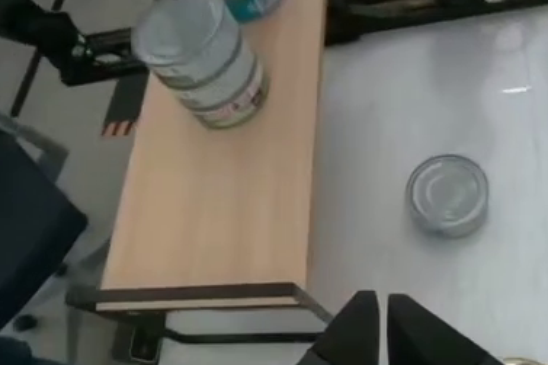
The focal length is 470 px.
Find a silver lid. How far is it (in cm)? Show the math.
Pixel: (448, 183)
Edge pixels: (447, 154), (447, 236)
Span in the image = 236 − 154 = 82 px
True span ≈ 8.9 cm
Distance = focal length × true span / span in the image = 470 × 8.9 / 82 = 51.0 cm
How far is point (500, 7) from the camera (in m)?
0.60
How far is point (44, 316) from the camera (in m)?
1.58
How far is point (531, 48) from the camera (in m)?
0.57
